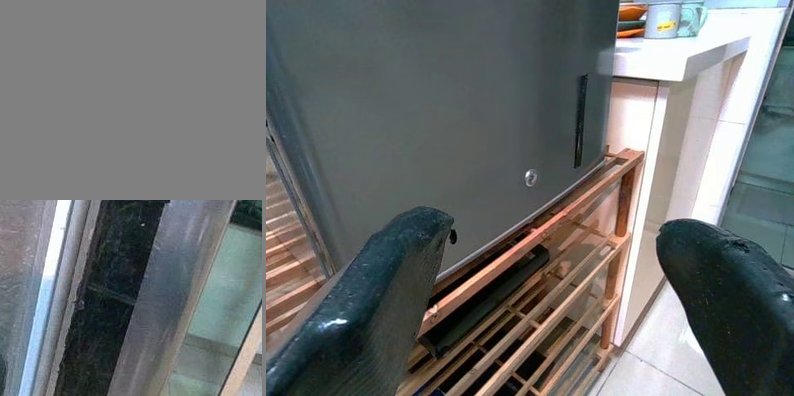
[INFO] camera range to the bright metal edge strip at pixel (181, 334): 112mm
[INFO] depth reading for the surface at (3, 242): 97mm
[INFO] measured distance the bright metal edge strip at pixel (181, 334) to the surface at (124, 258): 28mm
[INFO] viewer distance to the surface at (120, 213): 94mm
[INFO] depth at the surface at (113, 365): 108mm
